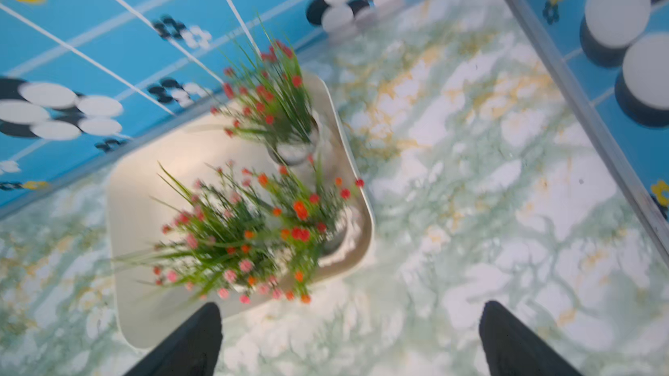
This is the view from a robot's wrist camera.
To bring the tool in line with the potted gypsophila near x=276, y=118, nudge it left.
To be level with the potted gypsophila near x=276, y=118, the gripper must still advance 0.241m.
